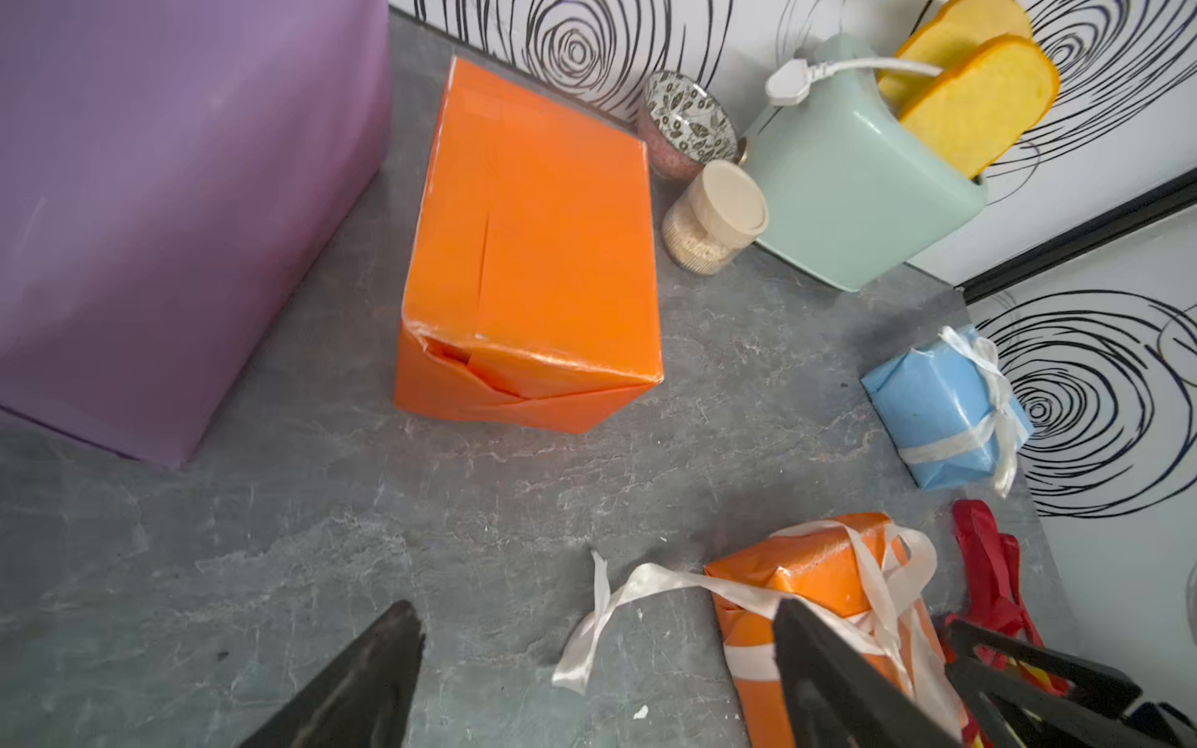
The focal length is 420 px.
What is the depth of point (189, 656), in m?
0.20
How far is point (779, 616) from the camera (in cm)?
9.2
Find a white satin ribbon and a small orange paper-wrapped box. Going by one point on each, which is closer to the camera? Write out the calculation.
White satin ribbon: at (1004, 424), depth ≈ 42.7 cm
Small orange paper-wrapped box: at (530, 328), depth ≈ 21.1 cm
Compare the depths: 21.1 < 42.7
Closer to the camera: small orange paper-wrapped box
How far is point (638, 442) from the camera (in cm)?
34.4
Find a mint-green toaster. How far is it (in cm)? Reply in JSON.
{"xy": [866, 198], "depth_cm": 41.1}
